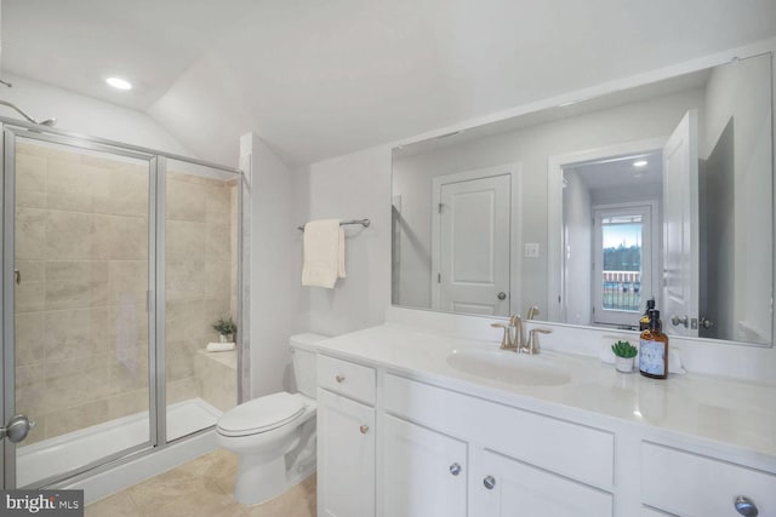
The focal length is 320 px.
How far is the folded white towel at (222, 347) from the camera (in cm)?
244.5
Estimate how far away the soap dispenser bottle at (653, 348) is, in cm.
101.5
